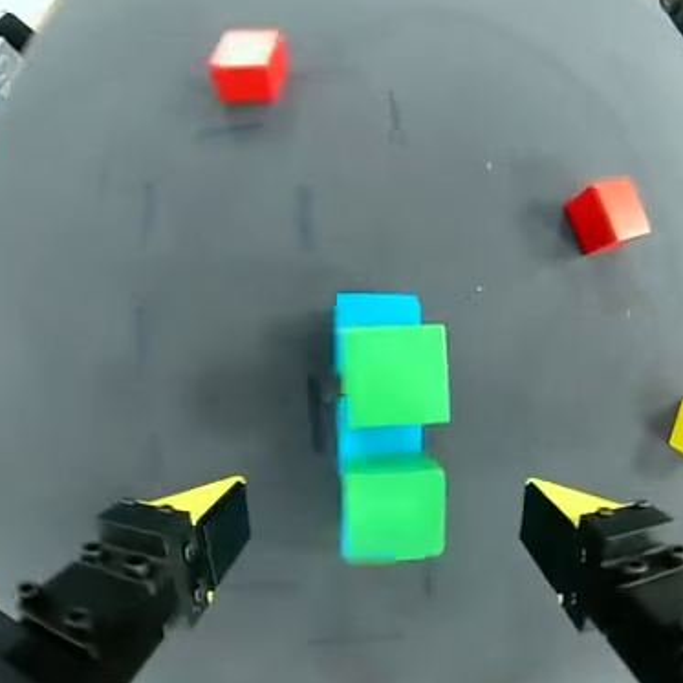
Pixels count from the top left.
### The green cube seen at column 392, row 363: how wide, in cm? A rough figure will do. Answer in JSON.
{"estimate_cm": 3}

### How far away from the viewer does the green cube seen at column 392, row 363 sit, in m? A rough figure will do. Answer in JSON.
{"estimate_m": 0.11}

